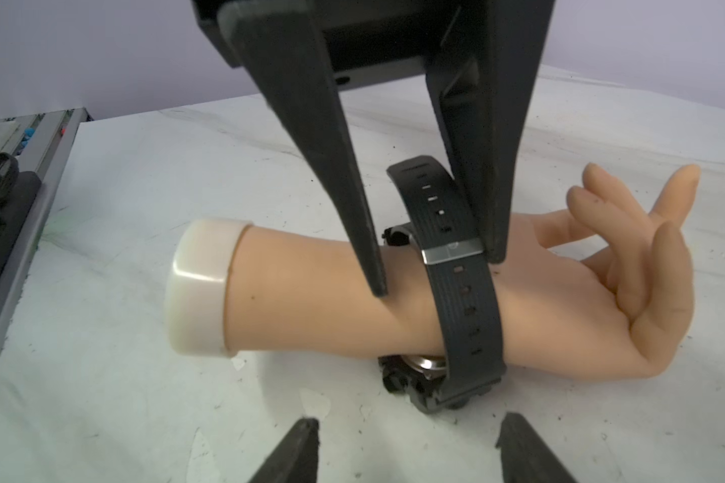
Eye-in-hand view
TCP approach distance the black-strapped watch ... 3.0 centimeters
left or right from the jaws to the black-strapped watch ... right
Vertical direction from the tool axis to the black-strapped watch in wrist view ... up
